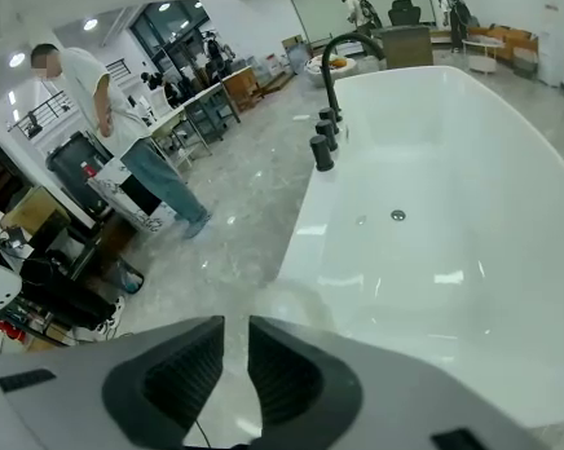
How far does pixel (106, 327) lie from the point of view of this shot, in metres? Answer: 0.99 m.
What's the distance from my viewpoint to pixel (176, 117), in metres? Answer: 2.01 m.
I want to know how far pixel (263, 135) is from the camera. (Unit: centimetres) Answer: 234 cm.
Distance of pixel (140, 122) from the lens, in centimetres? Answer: 94 cm.
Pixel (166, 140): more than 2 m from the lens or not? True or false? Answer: True.
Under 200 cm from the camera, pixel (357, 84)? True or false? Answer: True.
